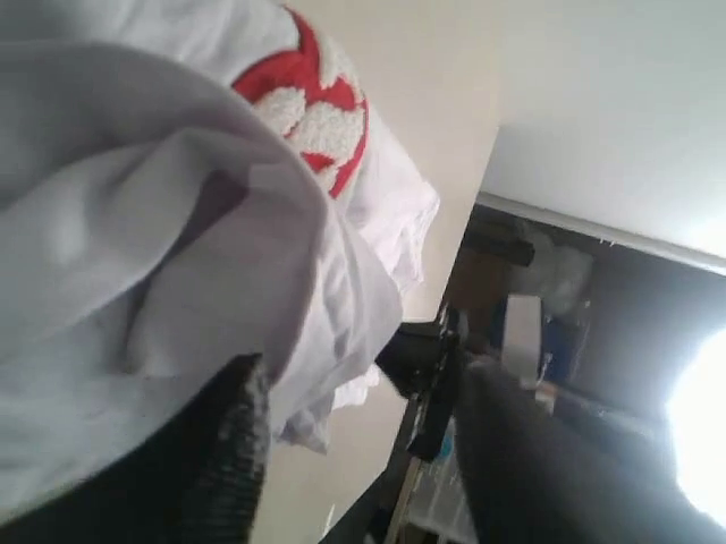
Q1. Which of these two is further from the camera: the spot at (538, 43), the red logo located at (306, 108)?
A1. the spot at (538, 43)

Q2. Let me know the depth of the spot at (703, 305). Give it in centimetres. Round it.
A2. about 274 cm

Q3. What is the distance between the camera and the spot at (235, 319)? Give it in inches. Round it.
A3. about 6 in

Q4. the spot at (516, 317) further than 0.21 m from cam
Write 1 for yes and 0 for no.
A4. 1

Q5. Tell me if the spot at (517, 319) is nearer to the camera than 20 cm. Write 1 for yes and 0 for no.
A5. 0

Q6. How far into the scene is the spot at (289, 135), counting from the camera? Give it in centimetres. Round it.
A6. about 17 cm

